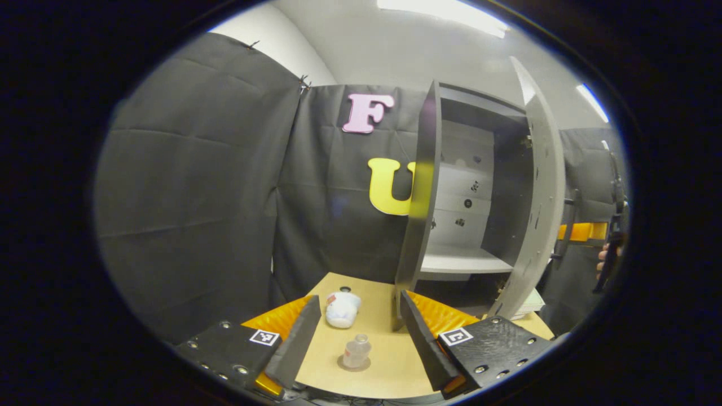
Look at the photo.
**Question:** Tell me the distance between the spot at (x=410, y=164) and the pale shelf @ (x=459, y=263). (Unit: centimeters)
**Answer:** 62.7 cm

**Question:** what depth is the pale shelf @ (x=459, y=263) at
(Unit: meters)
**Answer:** 0.507 m

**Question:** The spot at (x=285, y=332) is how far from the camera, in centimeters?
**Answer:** 8.4 cm

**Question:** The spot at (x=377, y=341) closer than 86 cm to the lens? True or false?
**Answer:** True

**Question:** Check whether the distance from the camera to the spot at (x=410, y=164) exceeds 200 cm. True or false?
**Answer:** False

